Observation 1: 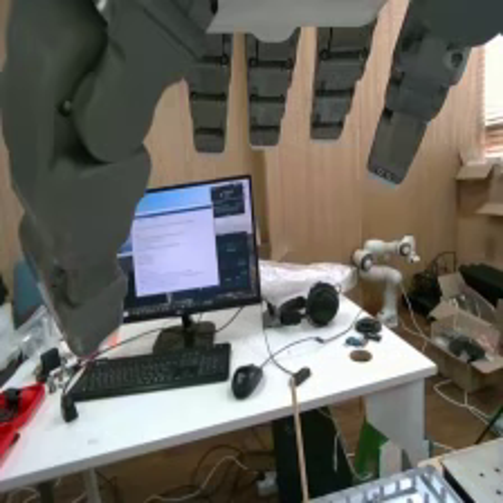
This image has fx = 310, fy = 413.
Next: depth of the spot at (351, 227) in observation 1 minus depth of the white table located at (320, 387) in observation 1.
Around 1.996 meters, I think.
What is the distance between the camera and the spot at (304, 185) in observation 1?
The depth is 2.619 meters.
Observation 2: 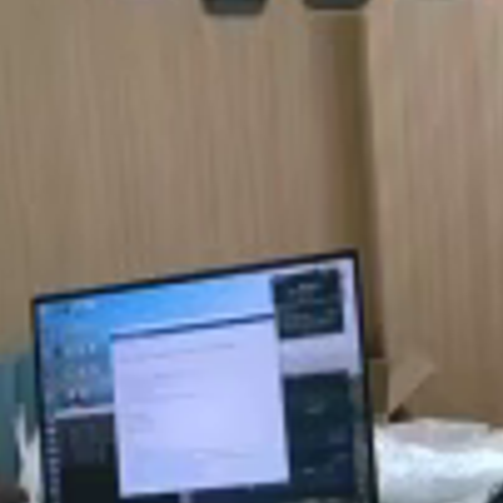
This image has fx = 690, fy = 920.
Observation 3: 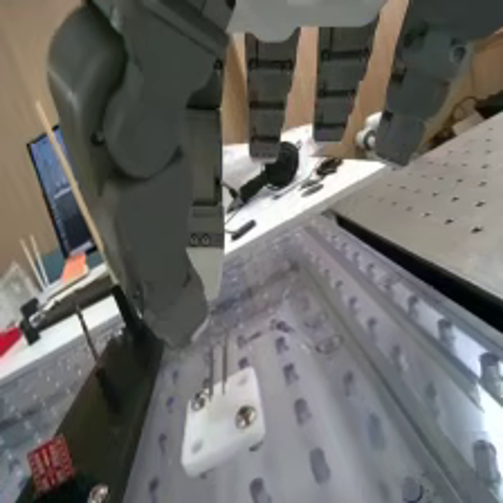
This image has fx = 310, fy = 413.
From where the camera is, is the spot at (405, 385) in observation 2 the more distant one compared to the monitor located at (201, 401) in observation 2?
Yep
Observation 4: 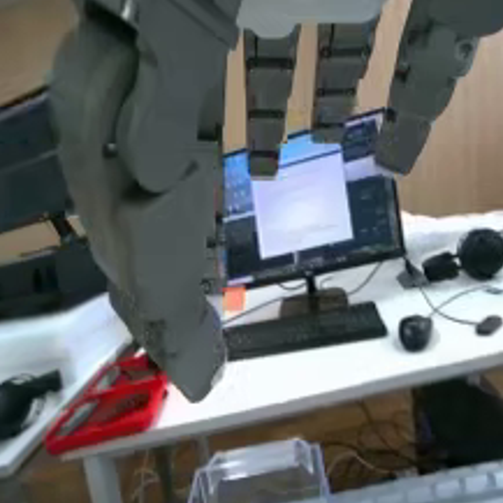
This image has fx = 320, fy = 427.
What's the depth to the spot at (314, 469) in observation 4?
Approximately 0.260 meters.
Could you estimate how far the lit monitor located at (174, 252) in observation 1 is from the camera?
Estimated at 1.018 meters.
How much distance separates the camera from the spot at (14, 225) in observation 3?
That's 2.617 meters.
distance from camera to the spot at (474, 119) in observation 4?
Depth: 2.372 meters.
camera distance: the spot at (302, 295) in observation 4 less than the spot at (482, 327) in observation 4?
Nope
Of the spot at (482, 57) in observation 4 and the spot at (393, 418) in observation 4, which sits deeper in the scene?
The spot at (482, 57) in observation 4 sits farther back.
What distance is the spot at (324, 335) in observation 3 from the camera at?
About 0.180 meters.
